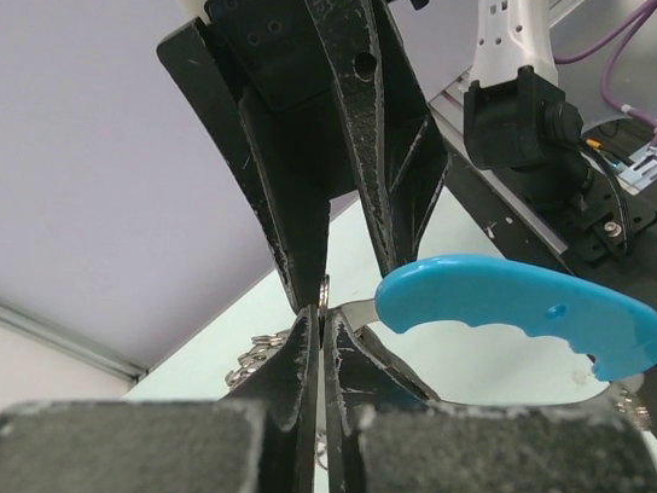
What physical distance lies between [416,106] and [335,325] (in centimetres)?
11.1

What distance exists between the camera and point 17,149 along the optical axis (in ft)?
2.156

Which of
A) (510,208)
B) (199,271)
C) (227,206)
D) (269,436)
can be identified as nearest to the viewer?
(269,436)

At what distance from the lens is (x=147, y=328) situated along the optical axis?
889 millimetres

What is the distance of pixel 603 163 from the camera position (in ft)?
1.445

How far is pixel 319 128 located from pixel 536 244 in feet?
1.161

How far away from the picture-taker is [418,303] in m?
0.153

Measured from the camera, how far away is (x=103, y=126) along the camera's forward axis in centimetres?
66.4

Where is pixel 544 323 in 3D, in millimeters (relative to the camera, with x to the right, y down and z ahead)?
(74, 26, 161)

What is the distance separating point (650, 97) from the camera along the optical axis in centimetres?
48.4

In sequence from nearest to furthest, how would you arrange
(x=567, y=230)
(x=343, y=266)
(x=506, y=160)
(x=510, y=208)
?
(x=506, y=160)
(x=567, y=230)
(x=510, y=208)
(x=343, y=266)

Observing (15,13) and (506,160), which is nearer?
(506,160)

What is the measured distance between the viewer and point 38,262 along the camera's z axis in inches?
30.17

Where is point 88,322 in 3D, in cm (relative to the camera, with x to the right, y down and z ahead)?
(-43.9, 13.8, 85.4)

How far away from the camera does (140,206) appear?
2.444 feet

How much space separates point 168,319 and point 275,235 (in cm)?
77.0

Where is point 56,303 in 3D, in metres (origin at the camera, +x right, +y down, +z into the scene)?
(-0.477, 0.101, 0.818)

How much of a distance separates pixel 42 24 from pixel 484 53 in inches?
20.51

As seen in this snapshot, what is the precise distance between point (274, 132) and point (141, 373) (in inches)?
34.00

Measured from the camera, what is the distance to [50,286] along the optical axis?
0.796 meters

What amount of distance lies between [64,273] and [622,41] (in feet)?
2.853

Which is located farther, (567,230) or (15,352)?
(15,352)

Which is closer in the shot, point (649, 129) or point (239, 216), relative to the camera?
point (649, 129)
